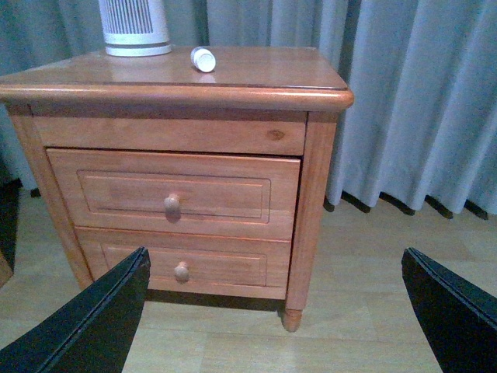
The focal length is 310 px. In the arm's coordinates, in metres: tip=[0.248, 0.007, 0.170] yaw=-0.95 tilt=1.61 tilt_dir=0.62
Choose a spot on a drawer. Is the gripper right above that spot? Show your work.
Drawer: pixel (180, 193)
Spot straight below the gripper: below the image
Offset right in the image ≈ -0.123 m
Offset up in the image ≈ 0.350 m
Image right, in the arm's axes = (cos(yaw), sin(yaw)) = (cos(-0.95), sin(-0.95)) = (0.582, -0.813)
Image up, in the arm's axes = (-sin(yaw), cos(yaw)) = (0.813, 0.582)
Move = offset right × image right + offset up × image up = -0.123 × (0.582, -0.813) + 0.350 × (0.813, 0.582) = (0.213, 0.304) m
Target = tip + move = (0.248, 0.007) + (0.213, 0.304) = (0.461, 0.311) m
Length of the move = √(0.213² + 0.304²) = 0.371 m
Lined up (within 0.02 m)? 0.371 ≥ 0.02, so no
